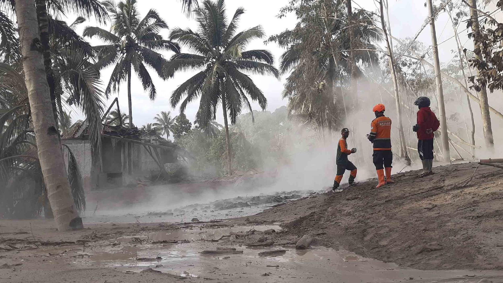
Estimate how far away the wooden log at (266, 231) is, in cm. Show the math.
Opposite edges: (259, 233), (275, 230)
Real size ≈ 25.3 cm
Size in the image = √((275 - 259)² + (233 - 230)²) = 16 px
Focal length ≈ 360 px
Depth = focal length × real size / size in the image = 360 × 25.3 / 16 = 569.2 cm
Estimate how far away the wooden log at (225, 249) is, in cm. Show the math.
Opposite edges: (216, 249), (236, 249)
Real size ≈ 24.6 cm
Size in the image = 236 - 216 = 20 px
Depth = focal length × real size / size in the image = 360 × 24.6 / 20 = 442.8 cm
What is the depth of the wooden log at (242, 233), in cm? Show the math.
Opposite edges: (229, 234), (255, 231)
Real size ≈ 40.1 cm
Size in the image = √((255 - 229)² + (234 - 231)²) = 26 px
Depth = focal length × real size / size in the image = 360 × 40.1 / 26 = 555.2 cm
